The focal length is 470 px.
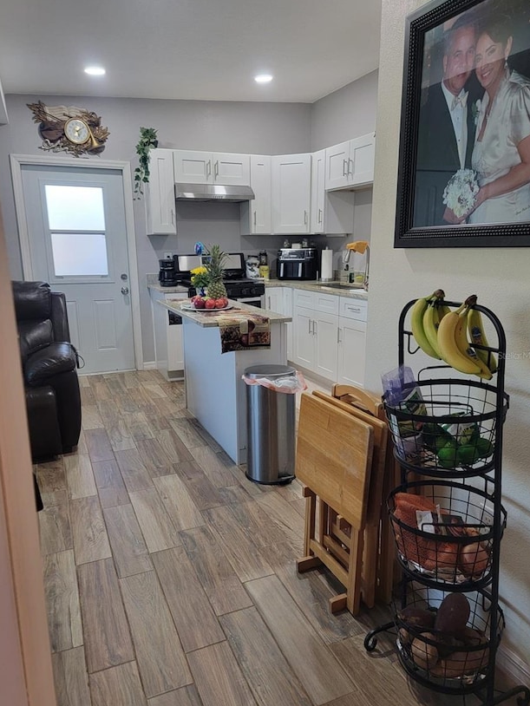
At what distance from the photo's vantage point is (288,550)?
6.93ft

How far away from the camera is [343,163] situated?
4.37 metres

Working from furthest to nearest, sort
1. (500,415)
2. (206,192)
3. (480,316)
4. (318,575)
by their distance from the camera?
(206,192) > (318,575) > (480,316) > (500,415)

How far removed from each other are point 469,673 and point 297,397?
288 cm

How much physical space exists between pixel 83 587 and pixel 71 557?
0.22 m

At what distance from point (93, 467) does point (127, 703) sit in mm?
1679

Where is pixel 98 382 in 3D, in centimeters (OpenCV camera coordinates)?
(-171, 30, 481)

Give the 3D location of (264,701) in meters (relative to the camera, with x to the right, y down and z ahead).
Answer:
(0.00, 1.07, 1.43)

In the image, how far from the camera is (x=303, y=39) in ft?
11.1

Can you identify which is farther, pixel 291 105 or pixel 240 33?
pixel 291 105

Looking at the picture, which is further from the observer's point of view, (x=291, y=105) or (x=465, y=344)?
(x=291, y=105)

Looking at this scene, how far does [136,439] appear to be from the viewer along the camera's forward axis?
3.33 m

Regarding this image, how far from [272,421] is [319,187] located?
3045mm

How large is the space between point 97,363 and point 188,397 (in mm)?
1783

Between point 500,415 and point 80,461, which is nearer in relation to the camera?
point 500,415

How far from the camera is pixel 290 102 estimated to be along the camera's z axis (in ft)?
17.1

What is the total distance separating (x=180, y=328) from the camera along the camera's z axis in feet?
15.0

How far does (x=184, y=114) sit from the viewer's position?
16.0 feet

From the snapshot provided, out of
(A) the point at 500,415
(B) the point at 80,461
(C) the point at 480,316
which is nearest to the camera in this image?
(A) the point at 500,415

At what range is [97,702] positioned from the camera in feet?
4.68

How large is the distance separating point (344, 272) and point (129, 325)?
240 cm

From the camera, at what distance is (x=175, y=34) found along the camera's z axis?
3.23 m

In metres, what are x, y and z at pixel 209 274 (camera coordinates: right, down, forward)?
(-0.39, -0.55, 3.26)
